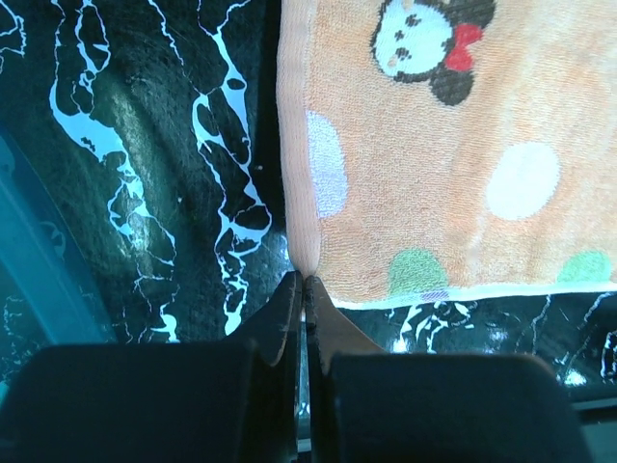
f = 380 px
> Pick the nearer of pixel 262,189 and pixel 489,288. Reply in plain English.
Pixel 262,189.
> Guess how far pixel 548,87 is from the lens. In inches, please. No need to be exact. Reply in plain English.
7 in, roughly.
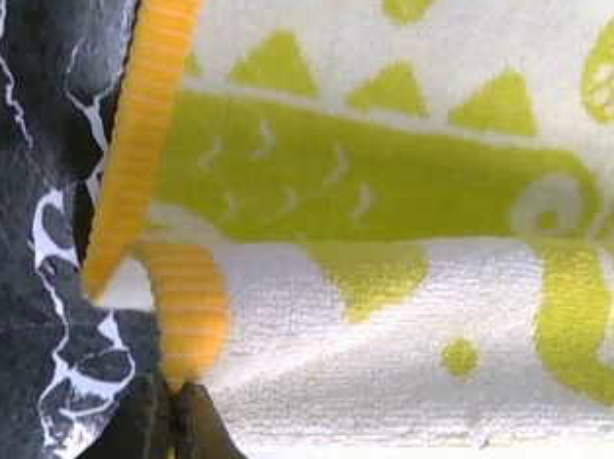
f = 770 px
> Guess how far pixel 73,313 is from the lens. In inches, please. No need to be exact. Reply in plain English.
8 in, roughly.
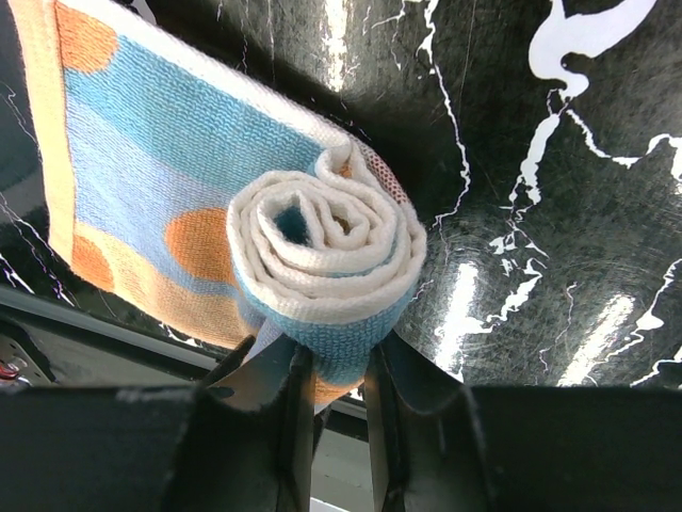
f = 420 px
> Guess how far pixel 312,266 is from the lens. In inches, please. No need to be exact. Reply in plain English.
4 in, roughly.
